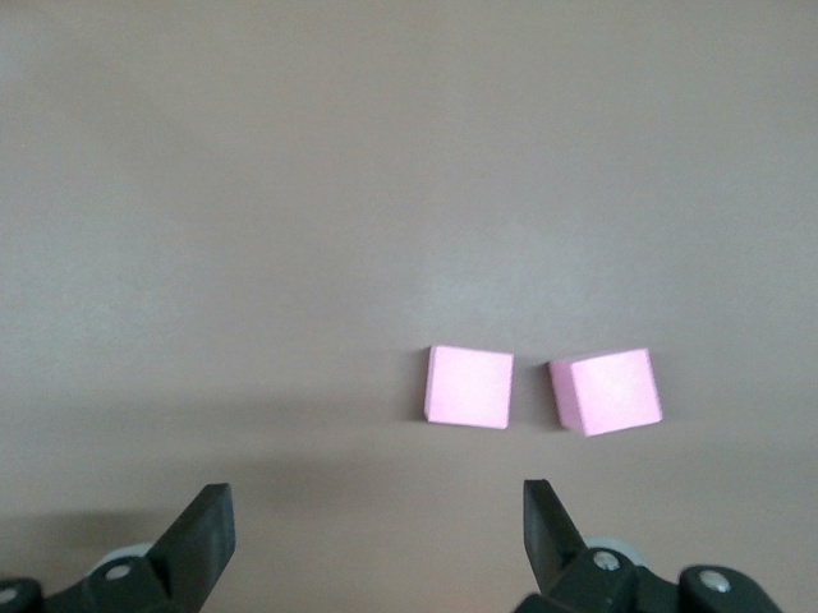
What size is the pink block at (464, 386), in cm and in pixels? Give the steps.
Real size ≈ 6.5 cm
Edges: (427, 383), (509, 390)
Apparent size = sqrt((509 - 427)^2 + (390 - 383)^2) = 82 px
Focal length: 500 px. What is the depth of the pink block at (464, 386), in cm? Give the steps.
Depth = focal length * real size / apparent size = 500 * 6.5 / 82 = 39.6 cm
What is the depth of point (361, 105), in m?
0.464
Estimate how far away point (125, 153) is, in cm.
45.5
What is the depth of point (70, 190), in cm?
45.1
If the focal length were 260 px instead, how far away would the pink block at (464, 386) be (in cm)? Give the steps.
Depth = focal length * real size / apparent size = 260 * 6.5 / 82 = 20.6 cm
